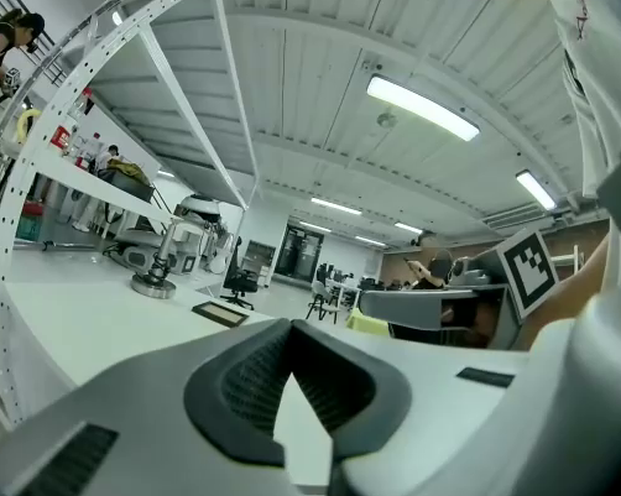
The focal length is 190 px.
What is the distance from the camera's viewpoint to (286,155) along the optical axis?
315.5 cm

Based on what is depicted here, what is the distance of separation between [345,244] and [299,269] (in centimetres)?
129.2

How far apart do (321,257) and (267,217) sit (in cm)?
162.1

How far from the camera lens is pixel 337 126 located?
2.243 metres

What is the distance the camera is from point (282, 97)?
1.858 meters

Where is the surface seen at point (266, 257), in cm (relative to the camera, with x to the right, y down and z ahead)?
(-101.6, 24.2, 426.9)

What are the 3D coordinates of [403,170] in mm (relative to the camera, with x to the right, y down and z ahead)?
(1614, -1277, 2864)

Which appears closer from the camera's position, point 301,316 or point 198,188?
point 198,188

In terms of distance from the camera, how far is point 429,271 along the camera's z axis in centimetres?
171.5

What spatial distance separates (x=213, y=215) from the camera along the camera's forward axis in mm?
1272

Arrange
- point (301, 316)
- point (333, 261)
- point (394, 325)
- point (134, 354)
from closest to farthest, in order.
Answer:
point (394, 325) → point (134, 354) → point (301, 316) → point (333, 261)

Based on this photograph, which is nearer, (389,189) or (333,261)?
(389,189)

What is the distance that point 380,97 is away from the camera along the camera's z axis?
4.240 feet

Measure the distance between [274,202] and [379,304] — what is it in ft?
14.360

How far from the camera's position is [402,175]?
3.000 meters

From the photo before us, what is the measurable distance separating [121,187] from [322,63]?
201.9 cm

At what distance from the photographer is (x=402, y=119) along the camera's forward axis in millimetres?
1848

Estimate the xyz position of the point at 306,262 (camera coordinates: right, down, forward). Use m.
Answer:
(-0.101, 0.359, 4.497)

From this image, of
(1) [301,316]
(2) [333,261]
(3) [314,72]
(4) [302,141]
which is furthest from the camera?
(2) [333,261]

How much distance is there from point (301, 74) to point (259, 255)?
359.9 cm

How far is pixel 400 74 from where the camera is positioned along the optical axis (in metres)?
1.276

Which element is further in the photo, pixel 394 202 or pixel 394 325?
pixel 394 202

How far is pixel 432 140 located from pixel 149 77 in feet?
9.451
